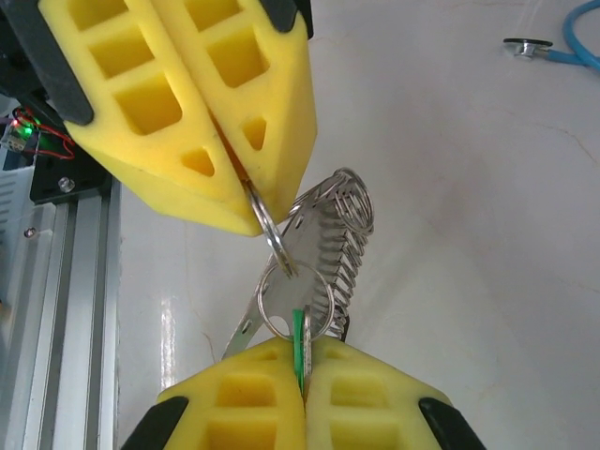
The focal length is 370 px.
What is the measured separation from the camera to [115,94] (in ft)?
0.228

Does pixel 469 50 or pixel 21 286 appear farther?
pixel 469 50

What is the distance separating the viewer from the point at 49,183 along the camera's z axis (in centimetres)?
33.1

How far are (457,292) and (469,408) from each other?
2.97 inches

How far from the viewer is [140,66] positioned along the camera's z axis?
7.0 centimetres

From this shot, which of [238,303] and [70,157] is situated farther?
[70,157]

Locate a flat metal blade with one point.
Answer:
(342,235)

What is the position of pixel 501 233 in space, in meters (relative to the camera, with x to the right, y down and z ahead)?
(0.158, 0.007, 0.285)

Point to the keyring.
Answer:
(270, 230)

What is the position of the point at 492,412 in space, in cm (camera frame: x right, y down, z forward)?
(11.9, 11.5, 22.4)

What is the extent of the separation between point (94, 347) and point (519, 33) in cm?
51.9

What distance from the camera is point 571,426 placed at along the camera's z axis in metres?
0.217

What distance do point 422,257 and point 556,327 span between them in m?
0.098

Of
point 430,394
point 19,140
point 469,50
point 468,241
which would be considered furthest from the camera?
point 469,50

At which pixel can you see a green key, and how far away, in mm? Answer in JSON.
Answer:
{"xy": [298, 330], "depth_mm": 81}

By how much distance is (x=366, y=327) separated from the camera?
0.839 feet

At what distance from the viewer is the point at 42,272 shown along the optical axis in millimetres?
296

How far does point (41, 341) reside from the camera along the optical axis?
26.6 centimetres

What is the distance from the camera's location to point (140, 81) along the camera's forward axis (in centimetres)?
6.9

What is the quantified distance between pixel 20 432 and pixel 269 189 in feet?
0.913
